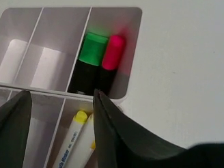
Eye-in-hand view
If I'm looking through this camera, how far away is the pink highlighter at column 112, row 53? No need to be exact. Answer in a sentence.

The estimated depth of the pink highlighter at column 112, row 53 from the camera is 28 centimetres.

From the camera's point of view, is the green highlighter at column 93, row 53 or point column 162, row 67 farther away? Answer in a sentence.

Measured from the camera, the farther of point column 162, row 67 and the green highlighter at column 93, row 53 is point column 162, row 67.

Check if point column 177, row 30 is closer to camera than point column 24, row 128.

no

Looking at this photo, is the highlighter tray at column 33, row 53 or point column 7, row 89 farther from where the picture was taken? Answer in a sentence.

Comparing point column 7, row 89 and the highlighter tray at column 33, row 53, the more distant object is the highlighter tray at column 33, row 53.

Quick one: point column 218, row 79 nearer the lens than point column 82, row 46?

no

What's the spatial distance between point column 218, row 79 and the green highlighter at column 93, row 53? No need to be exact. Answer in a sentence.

From point column 218, row 79 to the green highlighter at column 93, row 53 it is 20 centimetres.

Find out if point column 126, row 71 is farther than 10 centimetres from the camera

yes

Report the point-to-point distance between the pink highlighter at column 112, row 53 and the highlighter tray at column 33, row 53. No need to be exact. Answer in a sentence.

The pink highlighter at column 112, row 53 and the highlighter tray at column 33, row 53 are 12 centimetres apart.

